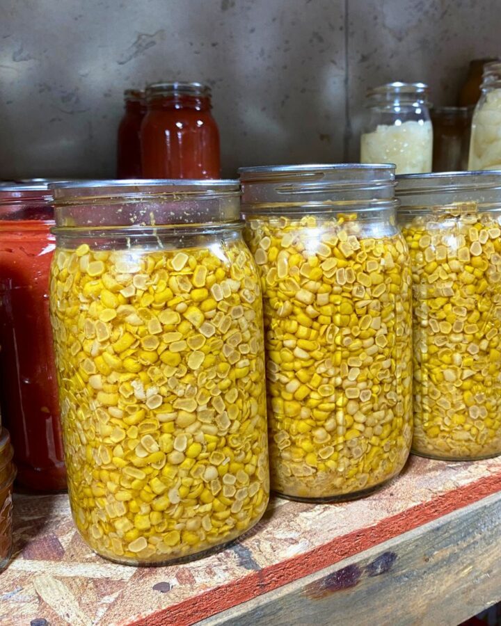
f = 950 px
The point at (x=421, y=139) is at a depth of 45.6 inches.
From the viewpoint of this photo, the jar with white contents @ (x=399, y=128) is 45.5 inches away.
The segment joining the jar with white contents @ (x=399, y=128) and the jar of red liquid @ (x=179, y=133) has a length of 10.5 inches.
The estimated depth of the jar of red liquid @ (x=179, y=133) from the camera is 44.1 inches.
